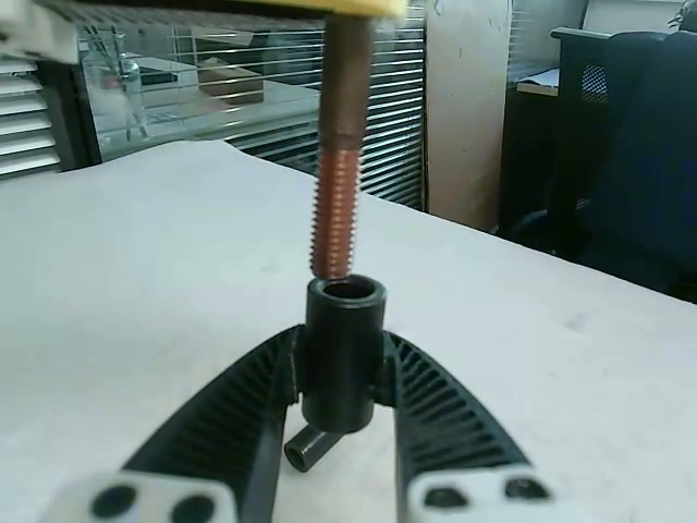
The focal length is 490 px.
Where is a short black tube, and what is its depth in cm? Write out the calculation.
Position in the image: (304, 447)
Edges: (299, 431), (323, 456)
Size in pixels = √((323 - 299)² + (456 - 431)²) = 35 px
Real size ≈ 1.9 cm
Depth = focal length · real size / size in pixels = 490 · 1.9 / 35 = 26.6 cm
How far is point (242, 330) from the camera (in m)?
0.380
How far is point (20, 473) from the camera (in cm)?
26.8
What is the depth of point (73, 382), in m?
0.327
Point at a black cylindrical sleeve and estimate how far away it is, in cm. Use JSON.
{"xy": [343, 339], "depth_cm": 12.5}
